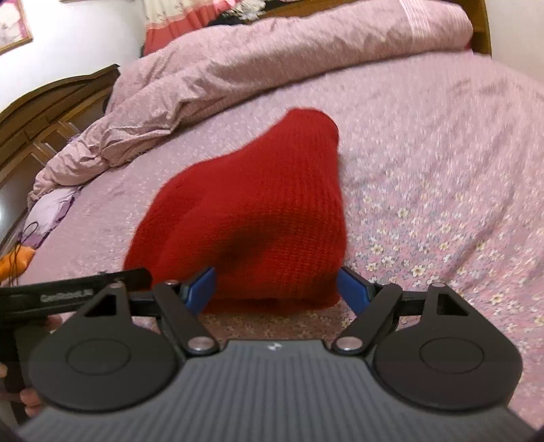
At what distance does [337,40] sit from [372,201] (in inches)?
21.95

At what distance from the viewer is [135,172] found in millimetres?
628

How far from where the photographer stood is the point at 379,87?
18.41 inches

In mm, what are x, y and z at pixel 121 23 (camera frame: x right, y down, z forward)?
(-1594, -1933, 1700)

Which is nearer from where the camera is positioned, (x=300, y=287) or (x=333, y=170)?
(x=300, y=287)

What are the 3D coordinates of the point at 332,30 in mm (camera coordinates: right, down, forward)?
(160, -509, 572)

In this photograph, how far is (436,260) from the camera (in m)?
0.18

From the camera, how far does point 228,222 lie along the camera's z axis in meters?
0.17

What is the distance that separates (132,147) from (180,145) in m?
0.23

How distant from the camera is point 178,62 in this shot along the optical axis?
952mm

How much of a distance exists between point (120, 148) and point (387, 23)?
3.040ft

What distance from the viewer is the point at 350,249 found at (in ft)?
0.75

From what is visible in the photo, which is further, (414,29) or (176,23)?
(176,23)

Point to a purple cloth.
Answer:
[51, 214]

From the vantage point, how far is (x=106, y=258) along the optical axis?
14.35 inches

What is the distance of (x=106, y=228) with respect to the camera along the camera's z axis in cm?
44.3

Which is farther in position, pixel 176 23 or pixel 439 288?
pixel 176 23

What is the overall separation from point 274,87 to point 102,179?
67.1cm

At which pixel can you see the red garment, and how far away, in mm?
(265, 210), 170 mm
